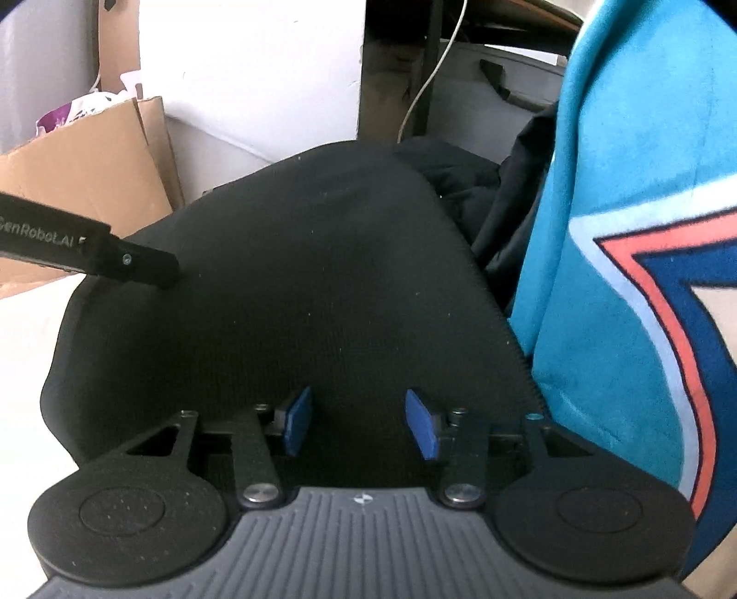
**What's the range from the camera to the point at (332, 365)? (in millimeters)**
142

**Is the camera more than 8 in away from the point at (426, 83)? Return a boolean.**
true

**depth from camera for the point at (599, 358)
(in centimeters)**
11.0

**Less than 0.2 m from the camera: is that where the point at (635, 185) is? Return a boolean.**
true

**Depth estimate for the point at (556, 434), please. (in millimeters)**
73

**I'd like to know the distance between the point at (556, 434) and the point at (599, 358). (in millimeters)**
58

